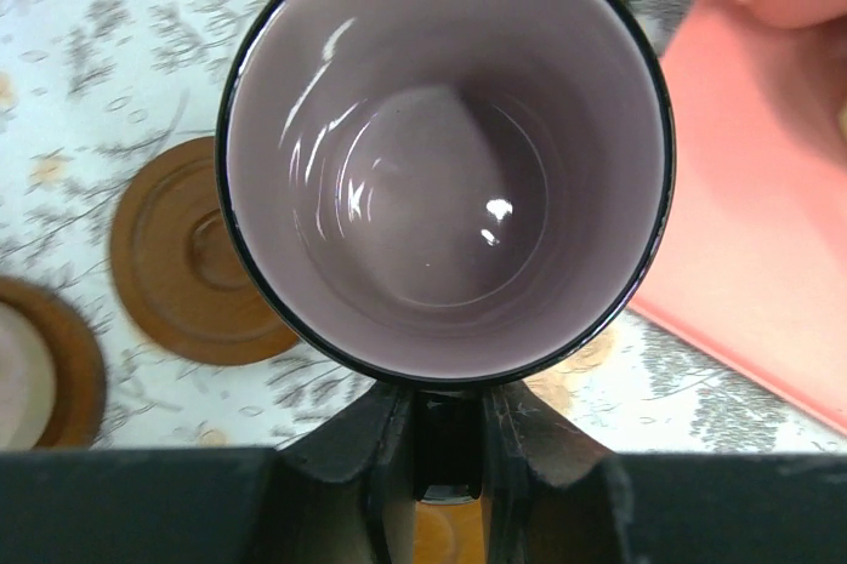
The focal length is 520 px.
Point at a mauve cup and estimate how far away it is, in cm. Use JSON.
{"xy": [448, 151], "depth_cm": 13.7}
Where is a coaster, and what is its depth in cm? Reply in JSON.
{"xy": [198, 308], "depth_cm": 24.5}
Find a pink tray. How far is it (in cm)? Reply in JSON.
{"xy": [813, 275], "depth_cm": 26.8}
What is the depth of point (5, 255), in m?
0.248
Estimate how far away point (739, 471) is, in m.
0.033
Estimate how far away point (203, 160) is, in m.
0.247
